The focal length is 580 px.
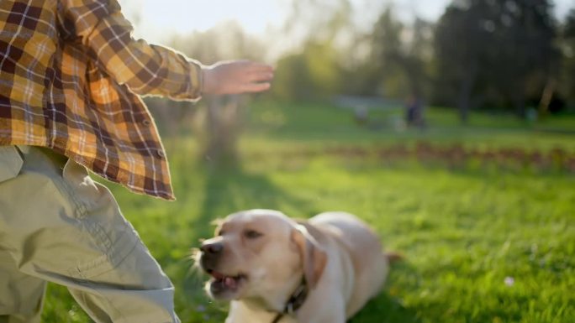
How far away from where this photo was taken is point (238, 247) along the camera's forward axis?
275 cm

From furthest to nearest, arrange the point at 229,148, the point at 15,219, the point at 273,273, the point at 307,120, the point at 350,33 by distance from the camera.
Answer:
1. the point at 350,33
2. the point at 307,120
3. the point at 229,148
4. the point at 273,273
5. the point at 15,219

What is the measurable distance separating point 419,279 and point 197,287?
143cm

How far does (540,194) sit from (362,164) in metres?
4.45

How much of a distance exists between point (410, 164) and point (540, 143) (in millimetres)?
6437

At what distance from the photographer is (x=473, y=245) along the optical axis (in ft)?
14.9

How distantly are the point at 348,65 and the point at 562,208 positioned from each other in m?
44.3

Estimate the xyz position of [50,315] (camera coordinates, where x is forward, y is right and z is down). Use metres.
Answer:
(3.14, -1.28, 0.84)

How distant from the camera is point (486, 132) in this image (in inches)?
875

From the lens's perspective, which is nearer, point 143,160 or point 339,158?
point 143,160

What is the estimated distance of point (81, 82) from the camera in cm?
218

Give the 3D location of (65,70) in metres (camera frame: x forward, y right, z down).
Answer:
(2.08, -0.79, -0.33)

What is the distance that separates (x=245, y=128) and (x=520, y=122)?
24.0 m

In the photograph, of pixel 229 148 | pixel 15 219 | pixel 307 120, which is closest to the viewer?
pixel 15 219

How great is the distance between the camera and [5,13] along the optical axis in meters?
1.88

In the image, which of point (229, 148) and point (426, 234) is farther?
point (229, 148)

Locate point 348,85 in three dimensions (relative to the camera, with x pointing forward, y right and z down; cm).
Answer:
(5488, 576, -714)

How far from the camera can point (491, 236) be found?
15.7 ft

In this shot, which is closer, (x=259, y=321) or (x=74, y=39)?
(x=74, y=39)

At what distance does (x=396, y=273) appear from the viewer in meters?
3.98

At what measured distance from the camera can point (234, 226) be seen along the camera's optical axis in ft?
9.34

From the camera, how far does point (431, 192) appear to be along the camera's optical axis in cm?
729

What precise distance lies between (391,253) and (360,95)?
181 feet
